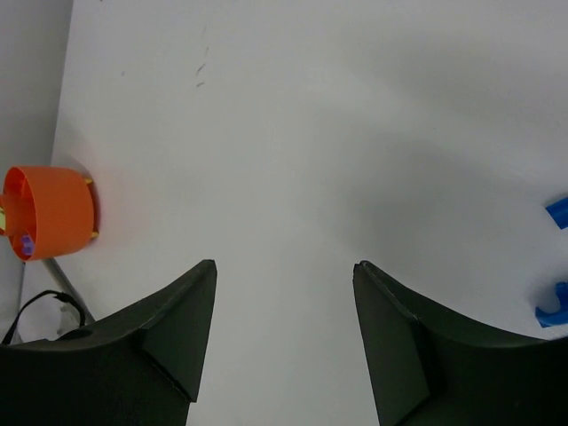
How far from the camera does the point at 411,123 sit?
0.266m

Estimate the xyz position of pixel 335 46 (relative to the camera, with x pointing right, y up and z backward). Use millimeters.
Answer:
(39, 146, -297)

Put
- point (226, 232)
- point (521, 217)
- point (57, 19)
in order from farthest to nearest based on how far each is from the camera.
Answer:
point (57, 19) → point (226, 232) → point (521, 217)

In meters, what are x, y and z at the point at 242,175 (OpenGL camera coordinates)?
(-0.051, 0.045, -0.374)

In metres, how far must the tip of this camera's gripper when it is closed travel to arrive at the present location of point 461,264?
0.165

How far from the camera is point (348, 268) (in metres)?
0.308

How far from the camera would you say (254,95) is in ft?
1.164

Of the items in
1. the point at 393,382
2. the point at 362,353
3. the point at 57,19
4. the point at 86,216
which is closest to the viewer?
the point at 393,382

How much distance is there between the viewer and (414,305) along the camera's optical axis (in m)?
0.094

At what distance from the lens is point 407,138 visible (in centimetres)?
26.8

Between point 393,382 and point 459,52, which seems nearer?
point 393,382

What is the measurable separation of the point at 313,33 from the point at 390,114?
4.19 inches

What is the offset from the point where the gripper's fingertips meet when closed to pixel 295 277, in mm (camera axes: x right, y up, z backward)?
(8, -37, -194)

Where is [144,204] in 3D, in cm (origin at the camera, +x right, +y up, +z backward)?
(-20.7, 1.8, -49.2)

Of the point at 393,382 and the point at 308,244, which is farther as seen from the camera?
the point at 308,244

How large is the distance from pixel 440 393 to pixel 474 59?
0.793ft

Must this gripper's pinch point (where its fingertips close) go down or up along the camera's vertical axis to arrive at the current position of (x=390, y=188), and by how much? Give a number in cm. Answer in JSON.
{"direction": "up", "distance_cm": 4.5}

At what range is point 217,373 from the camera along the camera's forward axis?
16.80 inches

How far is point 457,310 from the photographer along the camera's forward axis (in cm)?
25.7

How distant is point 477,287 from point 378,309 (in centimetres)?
17.5

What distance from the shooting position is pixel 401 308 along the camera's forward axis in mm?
91

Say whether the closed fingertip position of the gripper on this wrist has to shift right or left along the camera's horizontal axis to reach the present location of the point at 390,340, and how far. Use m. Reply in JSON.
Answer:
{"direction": "right", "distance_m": 0.031}

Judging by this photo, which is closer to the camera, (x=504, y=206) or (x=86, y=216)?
(x=504, y=206)

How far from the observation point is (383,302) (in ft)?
0.341

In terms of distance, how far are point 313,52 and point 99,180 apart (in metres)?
0.425

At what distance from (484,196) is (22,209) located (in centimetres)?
59.5

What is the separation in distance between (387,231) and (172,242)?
0.292 m
